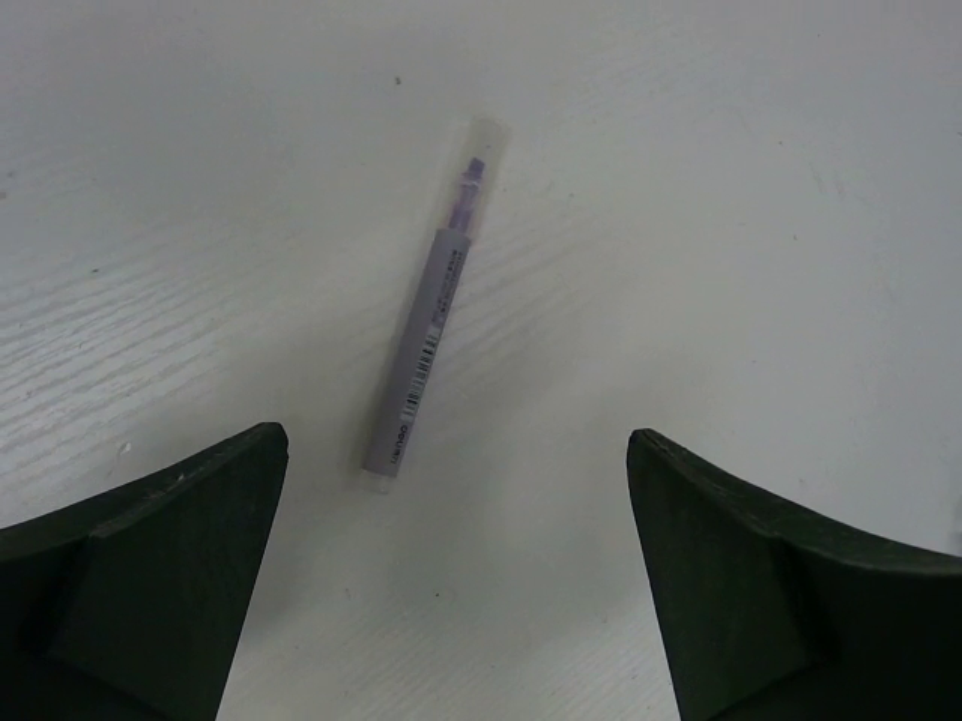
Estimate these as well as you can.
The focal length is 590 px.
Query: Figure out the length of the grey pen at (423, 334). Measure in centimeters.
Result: 11.4 cm
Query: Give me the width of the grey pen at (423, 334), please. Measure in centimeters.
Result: 1.1 cm
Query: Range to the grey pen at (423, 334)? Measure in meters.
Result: 0.174 m
